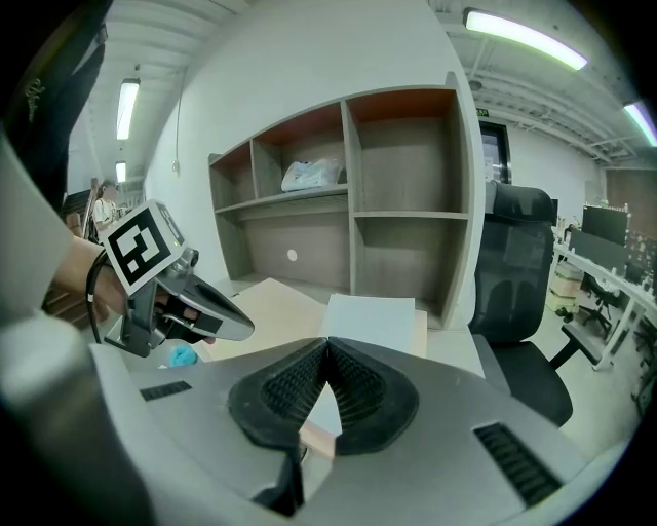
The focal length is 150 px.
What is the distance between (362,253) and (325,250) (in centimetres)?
15.6

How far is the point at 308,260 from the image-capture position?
61.5 centimetres

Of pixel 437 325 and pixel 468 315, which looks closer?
pixel 437 325

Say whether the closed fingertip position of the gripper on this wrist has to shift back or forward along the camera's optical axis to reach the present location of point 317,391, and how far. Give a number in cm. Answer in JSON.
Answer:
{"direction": "back", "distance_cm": 1.9}

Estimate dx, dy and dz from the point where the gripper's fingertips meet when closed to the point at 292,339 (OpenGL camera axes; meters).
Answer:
(-0.078, -0.131, -0.239)

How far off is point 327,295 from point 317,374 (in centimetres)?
45.2

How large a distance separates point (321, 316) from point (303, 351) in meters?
0.356

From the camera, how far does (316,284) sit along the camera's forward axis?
0.624 meters

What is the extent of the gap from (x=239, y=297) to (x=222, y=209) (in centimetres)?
38.9

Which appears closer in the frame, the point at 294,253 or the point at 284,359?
the point at 284,359

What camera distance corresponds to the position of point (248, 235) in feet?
2.391

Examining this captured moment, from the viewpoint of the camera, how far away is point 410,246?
0.429 meters

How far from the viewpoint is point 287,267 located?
0.680 metres

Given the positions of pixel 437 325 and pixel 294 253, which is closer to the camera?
pixel 437 325

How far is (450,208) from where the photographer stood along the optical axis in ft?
1.115

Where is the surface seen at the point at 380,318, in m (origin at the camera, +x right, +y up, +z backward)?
(0.119, -0.127, -0.329)

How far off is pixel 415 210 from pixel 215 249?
3.948ft

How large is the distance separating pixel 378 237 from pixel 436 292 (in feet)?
0.849

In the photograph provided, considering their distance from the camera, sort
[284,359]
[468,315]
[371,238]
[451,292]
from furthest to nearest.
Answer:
[468,315] → [371,238] → [451,292] → [284,359]

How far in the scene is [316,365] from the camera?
88 mm

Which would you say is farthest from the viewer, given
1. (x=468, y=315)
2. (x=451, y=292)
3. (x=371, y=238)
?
(x=468, y=315)

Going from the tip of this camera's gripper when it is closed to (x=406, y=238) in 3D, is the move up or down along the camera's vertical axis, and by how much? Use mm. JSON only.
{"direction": "up", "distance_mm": 125}

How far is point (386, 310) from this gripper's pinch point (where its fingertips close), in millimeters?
279

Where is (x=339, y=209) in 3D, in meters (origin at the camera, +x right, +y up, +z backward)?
(0.037, 0.170, -0.473)

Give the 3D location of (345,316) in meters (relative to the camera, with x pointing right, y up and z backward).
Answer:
(0.045, -0.136, -0.377)

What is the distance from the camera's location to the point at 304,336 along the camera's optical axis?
1.165 feet

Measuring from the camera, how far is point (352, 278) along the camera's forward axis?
15.75 inches
